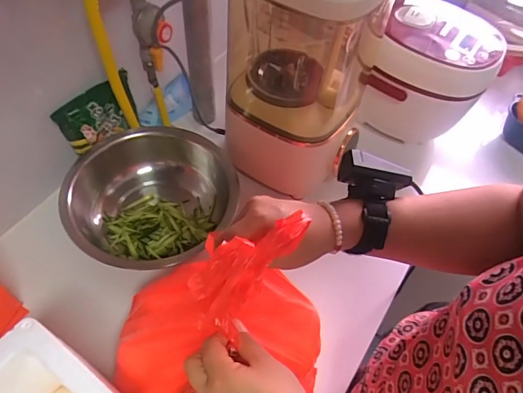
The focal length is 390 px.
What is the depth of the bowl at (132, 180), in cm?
68.7
